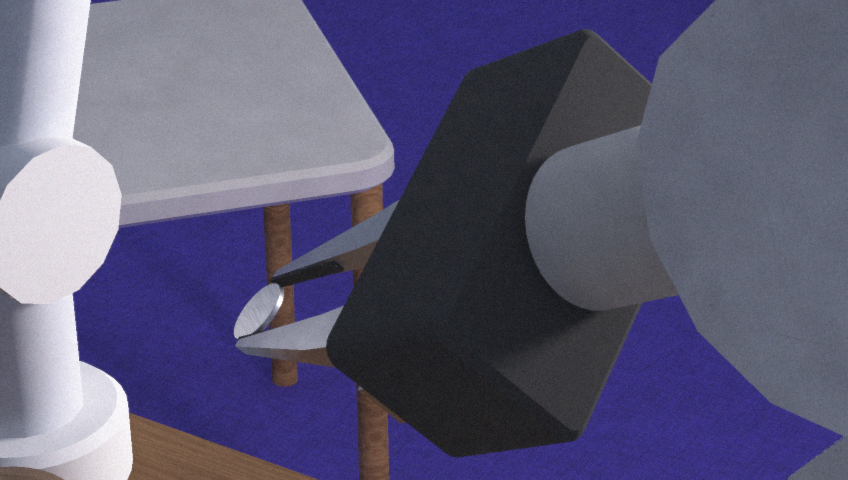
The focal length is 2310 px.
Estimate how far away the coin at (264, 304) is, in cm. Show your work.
Actual size ≈ 2.3 cm
Endpoints: (238, 337), (280, 286)
Size in pixels = √((280 − 238)² + (337 − 286)²) = 66 px
Distance = focal length × actual size ÷ size in pixels = 2310 × 2.3 ÷ 66 = 80.5 cm
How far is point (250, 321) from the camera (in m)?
0.803
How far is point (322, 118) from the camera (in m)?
2.030
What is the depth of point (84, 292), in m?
2.683
